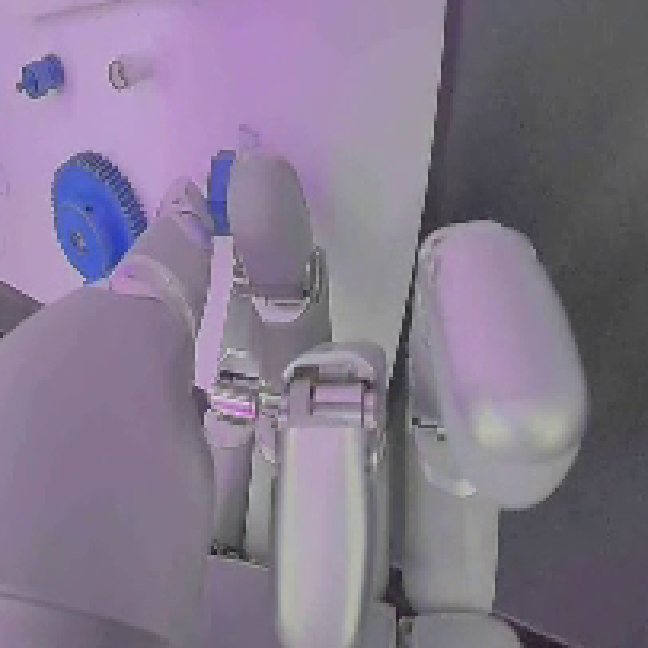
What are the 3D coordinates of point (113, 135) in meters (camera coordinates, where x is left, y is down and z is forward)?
(0.084, -0.064, 0.158)

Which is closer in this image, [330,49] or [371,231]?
[330,49]

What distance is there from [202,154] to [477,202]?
9.3cm

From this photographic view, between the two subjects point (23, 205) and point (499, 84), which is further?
point (23, 205)

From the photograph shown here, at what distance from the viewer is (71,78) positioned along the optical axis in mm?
149

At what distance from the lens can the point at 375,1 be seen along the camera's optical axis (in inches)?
4.15

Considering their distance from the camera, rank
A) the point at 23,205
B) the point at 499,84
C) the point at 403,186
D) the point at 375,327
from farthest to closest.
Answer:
the point at 23,205, the point at 375,327, the point at 403,186, the point at 499,84

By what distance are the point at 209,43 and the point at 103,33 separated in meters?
0.05

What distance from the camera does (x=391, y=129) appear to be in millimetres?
122

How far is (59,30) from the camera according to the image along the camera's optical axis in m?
0.14

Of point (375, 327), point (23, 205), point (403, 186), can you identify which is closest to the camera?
point (403, 186)

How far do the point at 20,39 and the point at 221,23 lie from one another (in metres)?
0.11

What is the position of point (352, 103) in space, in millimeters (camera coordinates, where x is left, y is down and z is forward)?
(-10, -50, 122)

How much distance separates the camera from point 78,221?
0.553ft

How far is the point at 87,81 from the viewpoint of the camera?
0.486 ft

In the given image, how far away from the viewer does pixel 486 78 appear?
0.11 m

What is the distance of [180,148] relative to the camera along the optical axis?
151 mm

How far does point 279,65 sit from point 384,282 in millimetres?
64

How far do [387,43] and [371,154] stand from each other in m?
0.03

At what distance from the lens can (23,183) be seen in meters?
0.20

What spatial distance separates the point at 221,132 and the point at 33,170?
12.7 cm

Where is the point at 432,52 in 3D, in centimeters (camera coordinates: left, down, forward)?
(-3.1, -5.5, 10.8)

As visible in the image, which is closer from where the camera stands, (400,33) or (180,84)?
(400,33)
